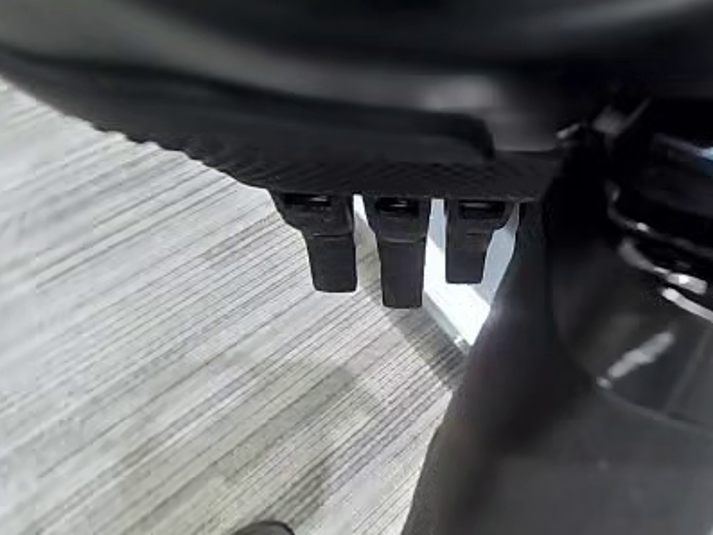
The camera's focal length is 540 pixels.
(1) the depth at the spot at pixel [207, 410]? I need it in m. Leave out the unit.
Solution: 0.578
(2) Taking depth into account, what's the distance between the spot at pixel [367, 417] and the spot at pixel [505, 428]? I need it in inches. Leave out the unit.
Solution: 22.0
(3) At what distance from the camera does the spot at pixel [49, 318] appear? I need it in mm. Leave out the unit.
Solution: 593
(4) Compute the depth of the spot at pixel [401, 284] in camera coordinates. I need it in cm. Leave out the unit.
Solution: 19.4
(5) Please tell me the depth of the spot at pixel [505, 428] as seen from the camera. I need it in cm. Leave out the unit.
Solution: 5.7
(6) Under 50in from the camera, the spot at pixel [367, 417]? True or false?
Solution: True
